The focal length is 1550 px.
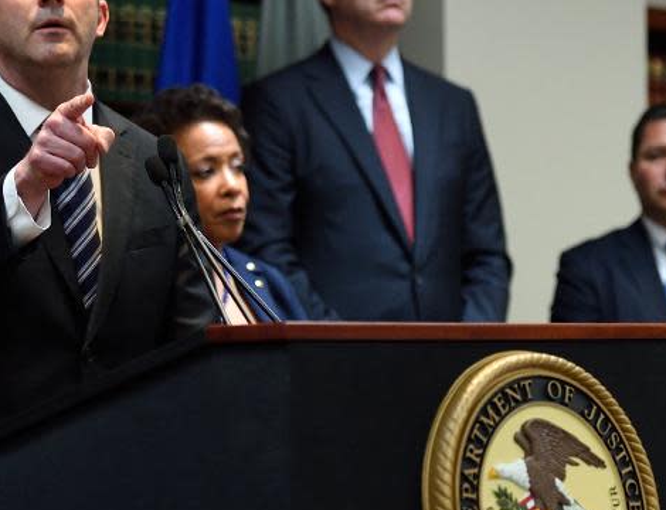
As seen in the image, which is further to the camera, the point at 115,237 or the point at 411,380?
the point at 115,237

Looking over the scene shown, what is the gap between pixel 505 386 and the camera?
138cm

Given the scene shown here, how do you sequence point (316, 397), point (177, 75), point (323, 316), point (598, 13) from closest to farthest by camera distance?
point (316, 397)
point (323, 316)
point (177, 75)
point (598, 13)

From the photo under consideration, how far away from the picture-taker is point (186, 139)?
9.37ft

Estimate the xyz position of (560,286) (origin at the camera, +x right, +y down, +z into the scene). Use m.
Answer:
(0.53, 0.07, 3.59)

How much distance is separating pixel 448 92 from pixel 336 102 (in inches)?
12.0

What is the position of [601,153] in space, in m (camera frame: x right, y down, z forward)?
(0.77, -0.29, 4.46)

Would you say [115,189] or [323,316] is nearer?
[115,189]

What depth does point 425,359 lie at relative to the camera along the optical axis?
136 cm

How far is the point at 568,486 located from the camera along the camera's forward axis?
1.39 metres

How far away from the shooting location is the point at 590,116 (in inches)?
175

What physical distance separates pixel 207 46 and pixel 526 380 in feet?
8.35

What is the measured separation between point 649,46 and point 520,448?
4.25 meters

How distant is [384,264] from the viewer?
3.39m

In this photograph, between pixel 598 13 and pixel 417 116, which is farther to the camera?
pixel 598 13

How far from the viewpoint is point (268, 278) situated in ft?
9.20

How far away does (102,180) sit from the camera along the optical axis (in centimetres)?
183

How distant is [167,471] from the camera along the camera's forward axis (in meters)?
1.34

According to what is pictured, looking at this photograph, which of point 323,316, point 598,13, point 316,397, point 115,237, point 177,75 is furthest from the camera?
point 598,13

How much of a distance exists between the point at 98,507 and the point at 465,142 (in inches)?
91.2

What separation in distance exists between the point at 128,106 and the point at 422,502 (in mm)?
3000

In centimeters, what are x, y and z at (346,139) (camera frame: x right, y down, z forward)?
(3, -26, 344)

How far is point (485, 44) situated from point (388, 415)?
10.2 feet
